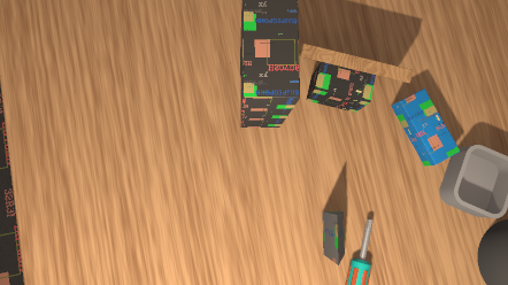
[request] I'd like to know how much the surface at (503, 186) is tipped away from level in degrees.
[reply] about 89°
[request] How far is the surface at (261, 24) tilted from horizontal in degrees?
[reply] about 0°
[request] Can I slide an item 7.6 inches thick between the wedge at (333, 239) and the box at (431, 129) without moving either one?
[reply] no
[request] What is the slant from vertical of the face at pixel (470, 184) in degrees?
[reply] about 90°
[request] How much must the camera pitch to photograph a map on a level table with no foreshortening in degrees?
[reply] about 6°
